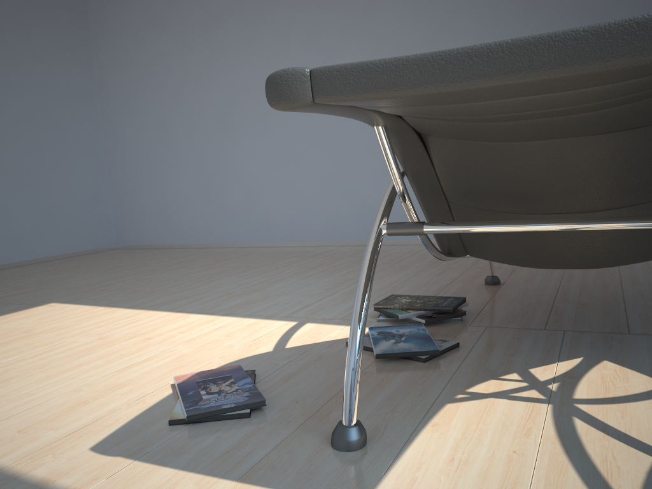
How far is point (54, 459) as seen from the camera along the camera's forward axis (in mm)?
1190

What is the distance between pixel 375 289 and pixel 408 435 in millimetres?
1603

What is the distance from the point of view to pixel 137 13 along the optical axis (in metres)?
5.35

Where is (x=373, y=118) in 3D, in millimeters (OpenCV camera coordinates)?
(88, -236, 1052)

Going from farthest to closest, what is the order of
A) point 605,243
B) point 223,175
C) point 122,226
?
point 122,226 → point 223,175 → point 605,243

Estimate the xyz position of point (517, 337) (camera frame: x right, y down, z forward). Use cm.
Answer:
(62, 30, 182)

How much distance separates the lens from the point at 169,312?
257 centimetres

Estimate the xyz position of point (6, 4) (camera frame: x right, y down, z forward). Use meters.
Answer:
(-2.74, -2.05, 4.84)

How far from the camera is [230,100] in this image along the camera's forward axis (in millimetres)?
5020

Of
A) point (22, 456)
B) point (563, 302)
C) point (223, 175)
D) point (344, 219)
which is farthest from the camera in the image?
point (223, 175)

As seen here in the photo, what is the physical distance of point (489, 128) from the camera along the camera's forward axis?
1.07 m

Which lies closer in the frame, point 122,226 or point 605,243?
point 605,243

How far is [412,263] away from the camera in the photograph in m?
3.52

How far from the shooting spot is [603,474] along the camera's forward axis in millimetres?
987

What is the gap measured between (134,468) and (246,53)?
4.32 meters

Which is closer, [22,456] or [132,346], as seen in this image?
[22,456]

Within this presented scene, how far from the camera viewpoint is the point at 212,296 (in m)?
2.89

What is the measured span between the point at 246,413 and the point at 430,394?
45cm

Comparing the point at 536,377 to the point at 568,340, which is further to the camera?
the point at 568,340

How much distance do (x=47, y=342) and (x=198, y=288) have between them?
1036 millimetres

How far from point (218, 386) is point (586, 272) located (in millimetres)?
2100

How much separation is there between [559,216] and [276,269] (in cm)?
249

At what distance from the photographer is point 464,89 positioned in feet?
2.13
